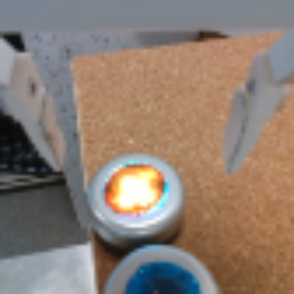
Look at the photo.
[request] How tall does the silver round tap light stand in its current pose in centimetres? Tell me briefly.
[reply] It's 4.3 cm tall.
